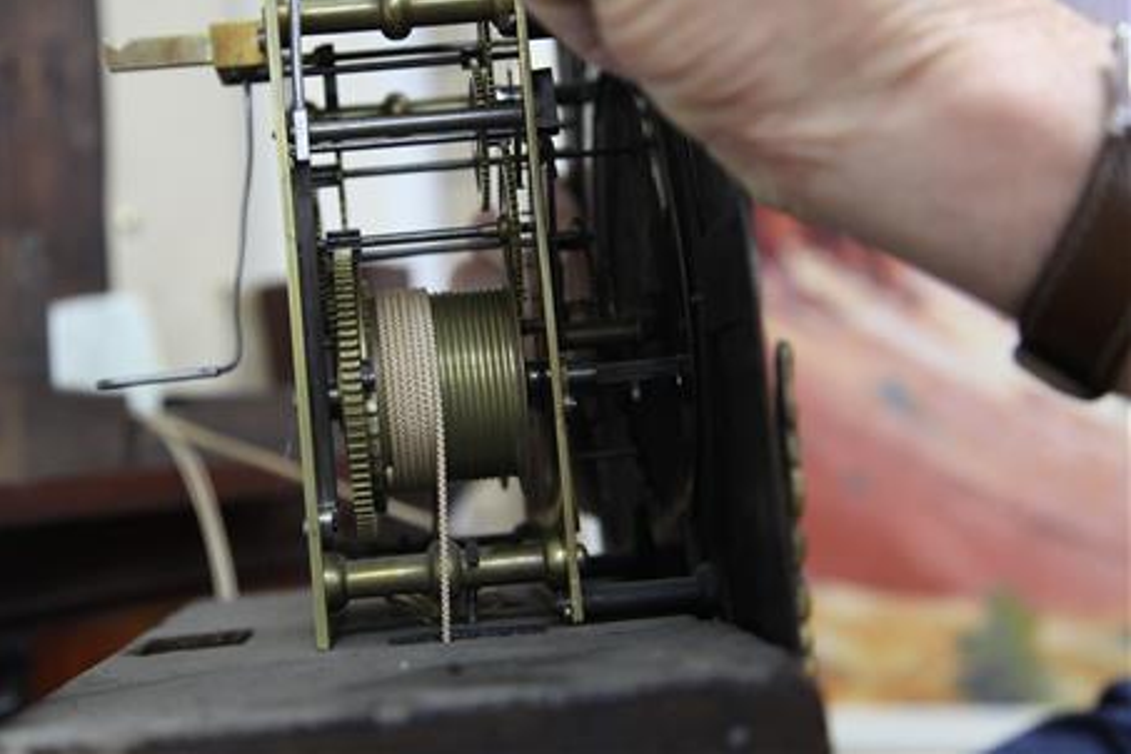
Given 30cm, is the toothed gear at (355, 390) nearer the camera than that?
no
